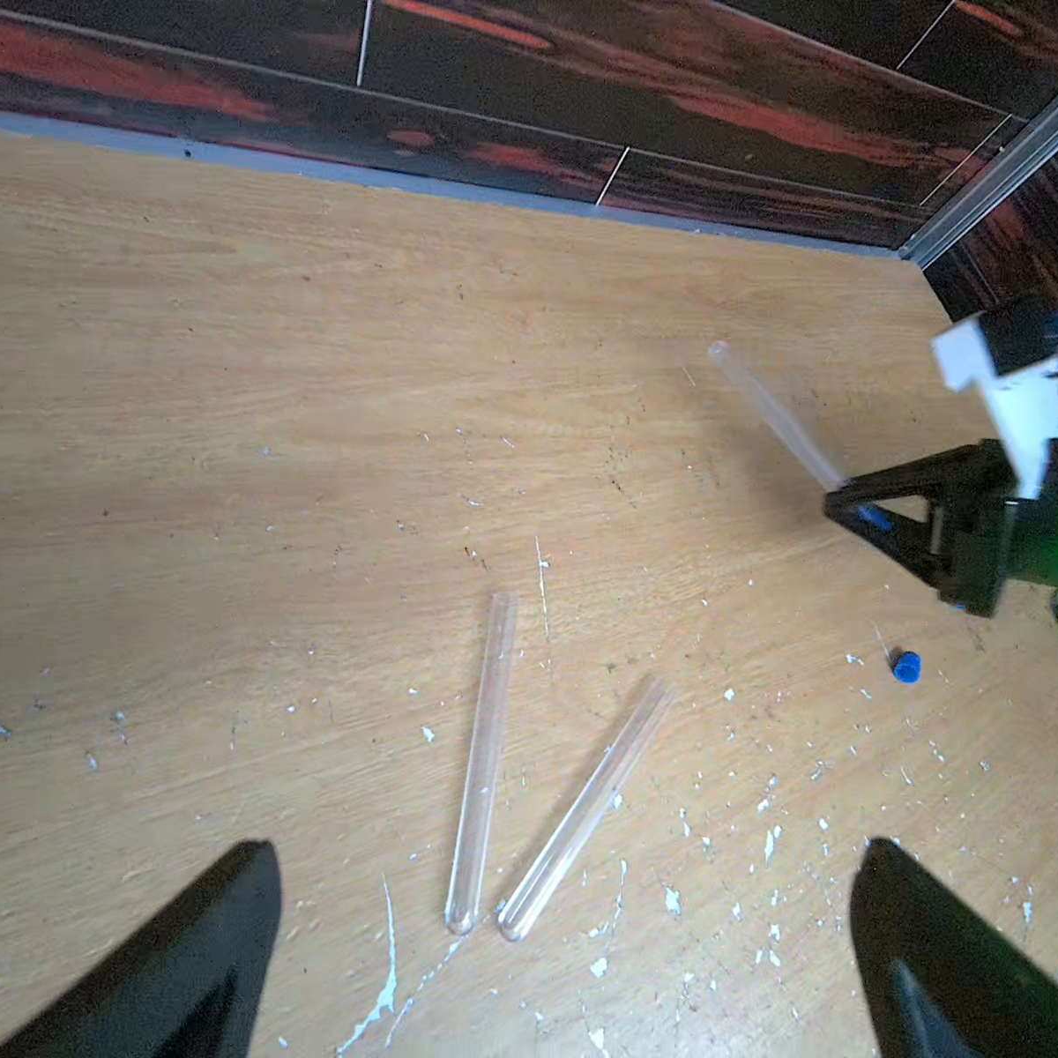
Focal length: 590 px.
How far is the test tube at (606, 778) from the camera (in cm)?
29.3
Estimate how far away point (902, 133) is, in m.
0.587
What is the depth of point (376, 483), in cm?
33.1
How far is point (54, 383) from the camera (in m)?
0.282
